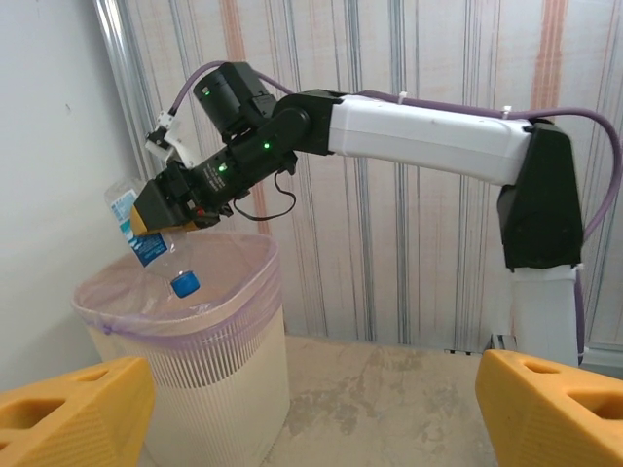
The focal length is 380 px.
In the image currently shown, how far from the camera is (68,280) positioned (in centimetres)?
75.6

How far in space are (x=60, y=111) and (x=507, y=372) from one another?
2.845 feet

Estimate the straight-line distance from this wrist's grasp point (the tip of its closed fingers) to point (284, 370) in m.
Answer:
0.55

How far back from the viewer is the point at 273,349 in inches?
21.53

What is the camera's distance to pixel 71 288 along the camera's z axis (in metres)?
0.76

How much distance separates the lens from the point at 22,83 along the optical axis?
658 mm

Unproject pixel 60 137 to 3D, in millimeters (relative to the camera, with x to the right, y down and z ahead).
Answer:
(-477, -181, 726)

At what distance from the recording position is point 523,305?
14.94 inches

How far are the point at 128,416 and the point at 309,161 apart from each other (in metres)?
0.69

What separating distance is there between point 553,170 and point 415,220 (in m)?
0.42

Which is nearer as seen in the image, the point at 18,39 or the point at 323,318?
the point at 18,39

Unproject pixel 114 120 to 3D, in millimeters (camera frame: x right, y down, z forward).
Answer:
(-433, -248, 843)

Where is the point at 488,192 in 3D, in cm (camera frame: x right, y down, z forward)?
(32.1, -6.9, 67.0)

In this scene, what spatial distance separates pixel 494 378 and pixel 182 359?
0.41 metres

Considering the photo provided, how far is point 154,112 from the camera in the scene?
0.82 metres

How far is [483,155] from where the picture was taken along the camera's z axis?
1.112ft

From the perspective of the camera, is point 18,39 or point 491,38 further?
point 18,39

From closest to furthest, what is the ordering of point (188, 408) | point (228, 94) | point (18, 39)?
point (228, 94)
point (188, 408)
point (18, 39)

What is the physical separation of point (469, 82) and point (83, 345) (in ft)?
2.95

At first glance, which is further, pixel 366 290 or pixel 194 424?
pixel 366 290

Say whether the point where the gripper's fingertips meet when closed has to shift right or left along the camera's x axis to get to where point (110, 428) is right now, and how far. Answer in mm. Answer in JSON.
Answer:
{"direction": "left", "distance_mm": 41}

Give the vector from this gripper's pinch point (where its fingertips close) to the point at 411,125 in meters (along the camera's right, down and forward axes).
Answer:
(0.095, -0.133, 0.257)

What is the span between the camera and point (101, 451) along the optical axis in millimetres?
74

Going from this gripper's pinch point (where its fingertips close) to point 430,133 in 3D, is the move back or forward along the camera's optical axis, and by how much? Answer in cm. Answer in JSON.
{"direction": "forward", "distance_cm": 25.4}

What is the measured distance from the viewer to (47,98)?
27.48 inches

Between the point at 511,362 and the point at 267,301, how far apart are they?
1.449 ft

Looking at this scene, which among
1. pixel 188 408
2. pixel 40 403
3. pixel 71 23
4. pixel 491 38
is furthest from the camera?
pixel 71 23
